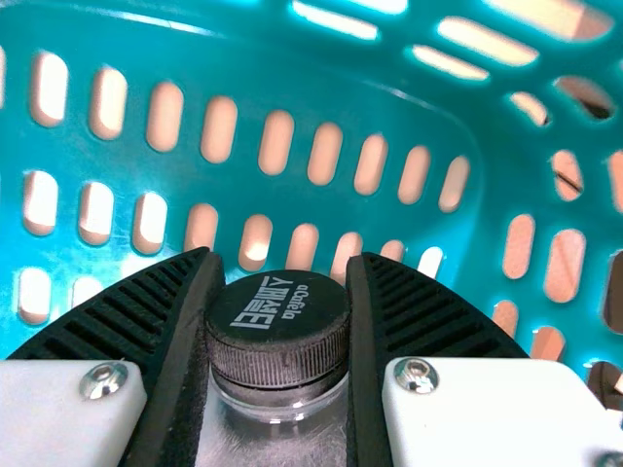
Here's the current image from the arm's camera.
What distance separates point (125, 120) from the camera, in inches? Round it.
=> 5 in
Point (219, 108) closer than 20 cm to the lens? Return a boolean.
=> True
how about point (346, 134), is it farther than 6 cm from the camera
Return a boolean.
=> True
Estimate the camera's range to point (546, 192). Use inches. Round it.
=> 5 in
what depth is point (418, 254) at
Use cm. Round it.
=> 15 cm
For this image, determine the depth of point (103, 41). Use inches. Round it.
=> 5 in
